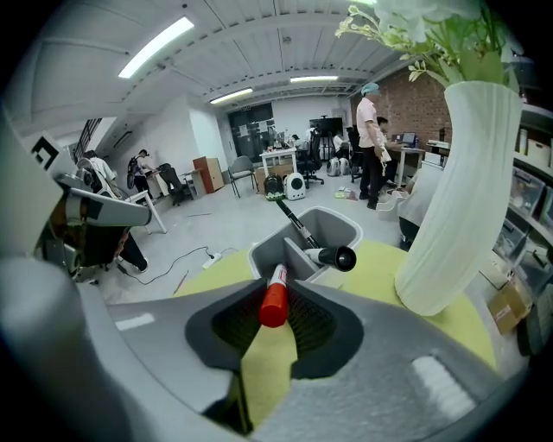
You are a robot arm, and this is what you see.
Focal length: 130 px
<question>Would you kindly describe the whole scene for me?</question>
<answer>A gripper is reaching over a yellow tabletop, with a red-ended pen between its jaws and a grey container just beyond it. A white vase of flowers stands to the right. Behind the table is a bright, open office or workshop with desks, chairs, shelves and several people.</answer>
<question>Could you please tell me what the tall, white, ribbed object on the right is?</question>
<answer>A vase holding flowers.</answer>
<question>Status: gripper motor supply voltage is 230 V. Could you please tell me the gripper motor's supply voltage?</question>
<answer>The gripper motor's supply voltage is 230 V.</answer>
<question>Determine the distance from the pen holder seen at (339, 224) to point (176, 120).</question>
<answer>4.40 m.</answer>
